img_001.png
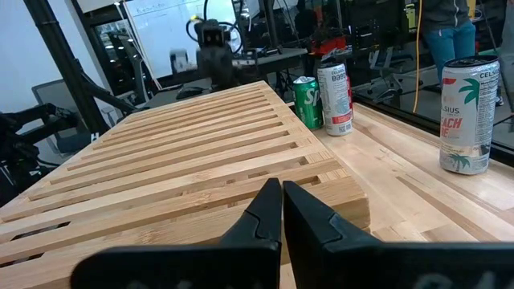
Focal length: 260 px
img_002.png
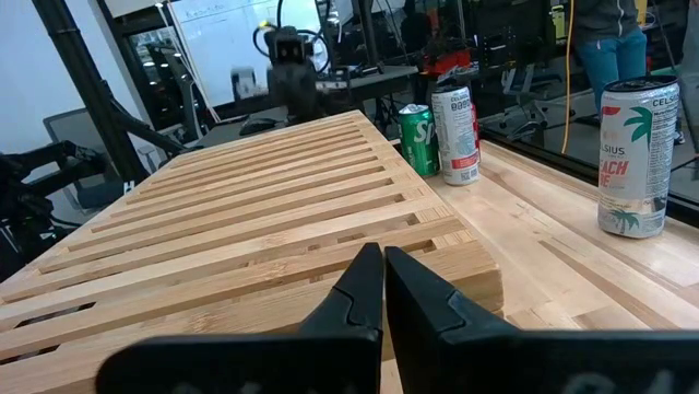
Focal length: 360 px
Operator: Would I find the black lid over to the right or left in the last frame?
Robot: Right.
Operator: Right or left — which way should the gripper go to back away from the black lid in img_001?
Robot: Left.
